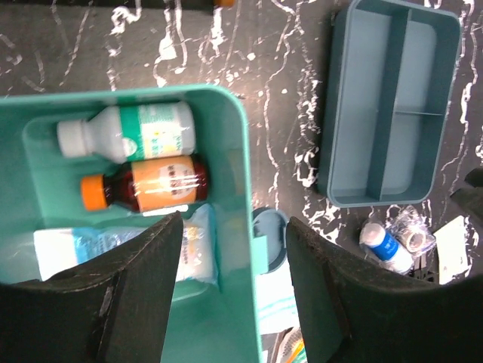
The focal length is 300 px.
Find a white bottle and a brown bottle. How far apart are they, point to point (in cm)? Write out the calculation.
White bottle: pixel (123, 134), depth ≈ 21.9 cm
Brown bottle: pixel (158, 183), depth ≈ 23.6 cm
Difference in the image plane ≈ 4.3 cm
Depth difference = 23.6 - 21.9 = 1.7 cm
Distance = sqrt(difference in the image plane^2 + depth difference^2) = sqrt(4.3^2 + 1.7^2) = 4.6 cm
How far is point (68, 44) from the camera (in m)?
0.236
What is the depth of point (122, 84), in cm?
25.6
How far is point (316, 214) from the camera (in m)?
0.352
